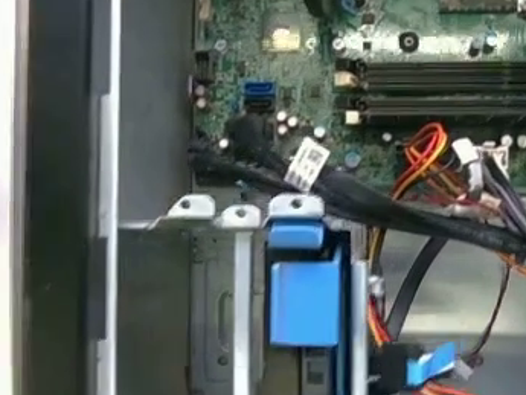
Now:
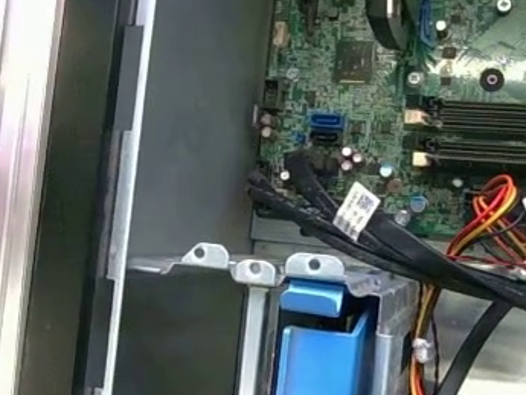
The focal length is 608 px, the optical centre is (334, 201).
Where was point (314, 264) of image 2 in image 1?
[296, 204]
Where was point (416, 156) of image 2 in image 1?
[349, 114]
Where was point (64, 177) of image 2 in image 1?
[48, 143]
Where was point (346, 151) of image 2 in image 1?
[281, 116]
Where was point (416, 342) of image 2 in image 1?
[371, 279]
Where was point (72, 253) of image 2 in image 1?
[64, 215]
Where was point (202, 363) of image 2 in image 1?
[163, 328]
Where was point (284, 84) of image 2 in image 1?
[214, 56]
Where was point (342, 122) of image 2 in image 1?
[274, 89]
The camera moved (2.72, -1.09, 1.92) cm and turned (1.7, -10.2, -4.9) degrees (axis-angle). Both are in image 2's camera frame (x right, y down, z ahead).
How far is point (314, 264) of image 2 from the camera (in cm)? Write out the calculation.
Same point in image 1: (296, 204)
Lens distortion: small
With the camera's turn undone = (296, 204) rotated by (-1.7, 10.2, 4.9) degrees = (404, 224)
Shift in x = 404 − 314 = 90 px
Pixels from centre = 404 − 334 = 70 px
Depth = (focal length × move right − pixels from centre × move ahead) / shift = (608 × 2.72 − 70 × 1.92) / 90 = (1653.76 − 134.4) / 90 = 1519.36 / 90 = 16.9 cm
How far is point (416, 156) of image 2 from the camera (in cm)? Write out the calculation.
Same point in image 1: (349, 114)
Lens distortion: small
With the camera's turn undone = (349, 114) rotated by (-1.7, 10.2, 4.9) degrees = (465, 137)
Shift in x = 465 − 416 = 49 px
Pixels from centre = 465 − 334 = 131 px
Depth = (focal length × move right − pixels from centre × move ahead) / shift = (608 × 2.72 − 131 × 1.92) / 49 = (1653.76 − 251.52) / 49 = 1402.24 / 49 = 28.6 cm
